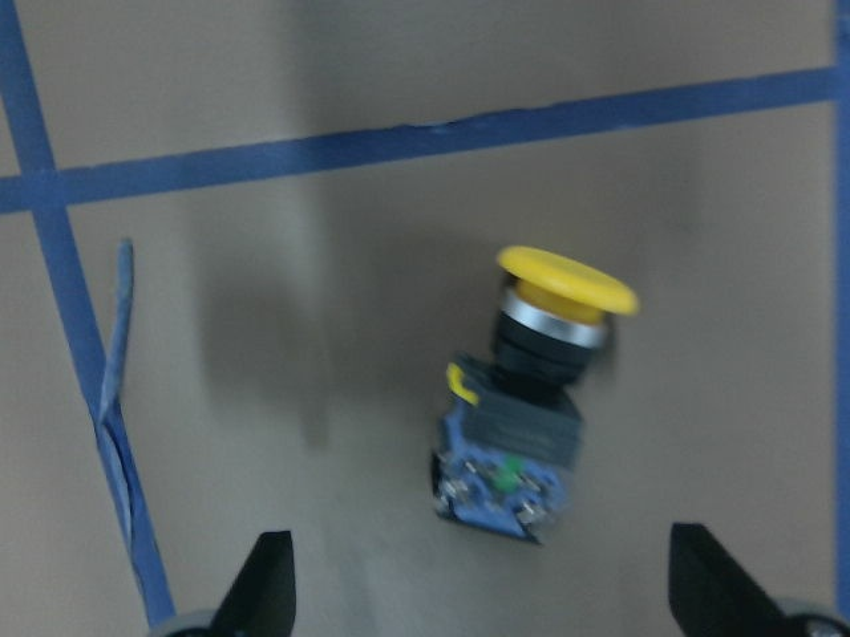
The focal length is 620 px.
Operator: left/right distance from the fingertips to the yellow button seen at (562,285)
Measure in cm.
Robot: Right by 2.3 cm.
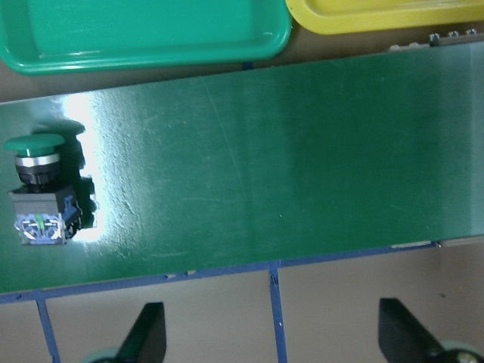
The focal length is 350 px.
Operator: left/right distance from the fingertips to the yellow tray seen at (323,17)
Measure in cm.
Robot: Right by 5.4 cm.
